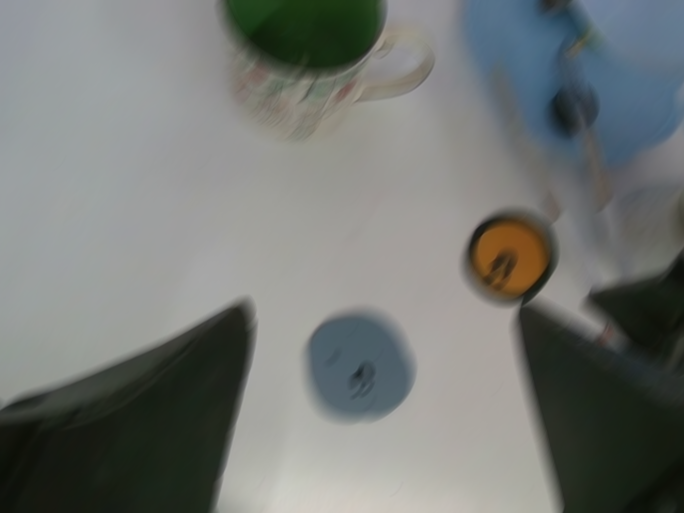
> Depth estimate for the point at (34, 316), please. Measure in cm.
Roughly 33.9 centimeters
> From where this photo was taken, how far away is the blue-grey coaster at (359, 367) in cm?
Roughly 36.9 centimeters
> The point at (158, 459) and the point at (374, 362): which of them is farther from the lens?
The point at (374, 362)
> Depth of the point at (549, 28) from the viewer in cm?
Roughly 44.6 centimeters
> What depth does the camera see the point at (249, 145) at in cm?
Roughly 38.2 centimeters
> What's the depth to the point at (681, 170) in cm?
Roughly 45.5 centimeters
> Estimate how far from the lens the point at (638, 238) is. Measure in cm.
Roughly 36.9 centimeters
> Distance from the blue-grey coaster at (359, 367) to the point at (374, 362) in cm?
Roughly 1.3 centimeters
